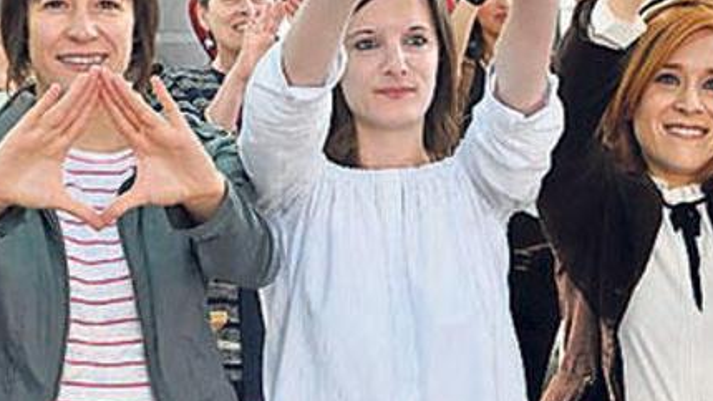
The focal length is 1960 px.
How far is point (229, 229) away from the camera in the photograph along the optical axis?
2.82m

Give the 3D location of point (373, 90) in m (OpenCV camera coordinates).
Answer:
(0.03, -0.17, 3.12)

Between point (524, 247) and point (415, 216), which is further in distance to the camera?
point (524, 247)

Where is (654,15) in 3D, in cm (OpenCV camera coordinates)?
(51, -32, 340)

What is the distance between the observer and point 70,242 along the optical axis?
2.97 m

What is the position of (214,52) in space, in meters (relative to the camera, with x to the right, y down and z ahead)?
(-0.38, -0.40, 5.25)

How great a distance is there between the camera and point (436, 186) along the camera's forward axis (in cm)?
309

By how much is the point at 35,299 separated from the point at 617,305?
0.98m

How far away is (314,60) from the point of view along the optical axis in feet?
9.55

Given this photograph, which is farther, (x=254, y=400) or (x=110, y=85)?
(x=254, y=400)

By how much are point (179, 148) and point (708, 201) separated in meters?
1.04

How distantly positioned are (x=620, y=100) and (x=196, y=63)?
9.10ft

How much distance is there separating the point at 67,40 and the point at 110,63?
0.25 feet

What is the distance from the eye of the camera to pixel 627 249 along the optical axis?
3.27 m

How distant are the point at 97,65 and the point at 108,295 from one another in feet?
1.21

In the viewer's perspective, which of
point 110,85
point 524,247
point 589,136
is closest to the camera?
point 110,85

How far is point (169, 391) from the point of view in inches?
114

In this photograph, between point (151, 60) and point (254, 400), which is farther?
point (254, 400)

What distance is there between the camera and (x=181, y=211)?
2.84 meters

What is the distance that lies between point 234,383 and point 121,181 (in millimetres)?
940

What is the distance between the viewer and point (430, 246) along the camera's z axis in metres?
3.02

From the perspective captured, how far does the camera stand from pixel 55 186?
2765 mm

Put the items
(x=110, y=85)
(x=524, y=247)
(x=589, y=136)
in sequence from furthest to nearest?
(x=524, y=247)
(x=589, y=136)
(x=110, y=85)
